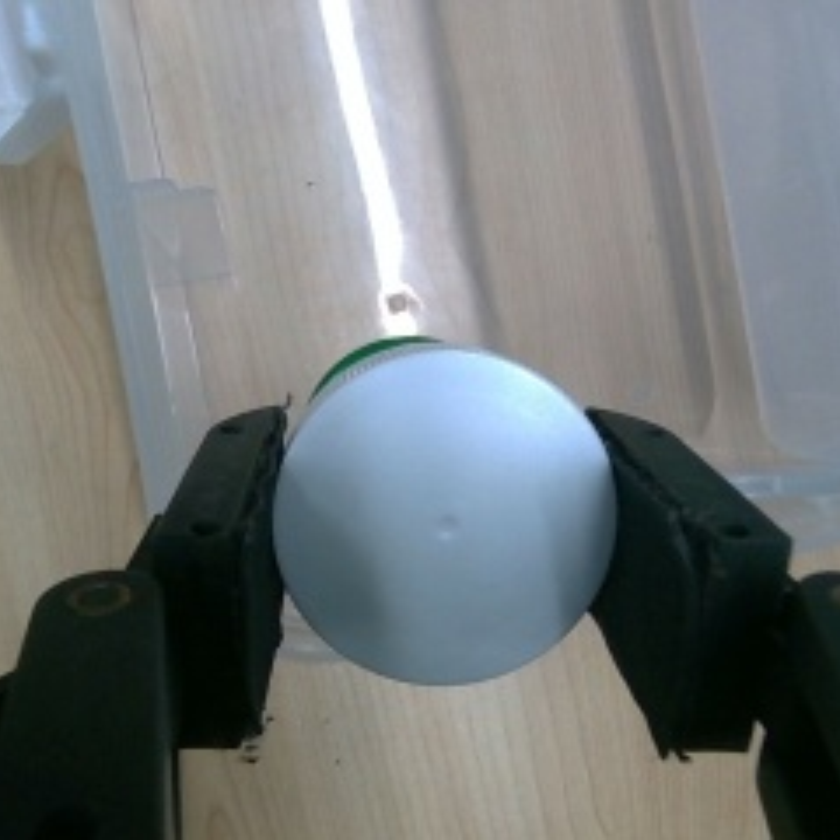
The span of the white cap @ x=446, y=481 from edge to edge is 3.8 centimeters.
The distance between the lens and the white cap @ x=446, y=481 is 8.3 centimeters.
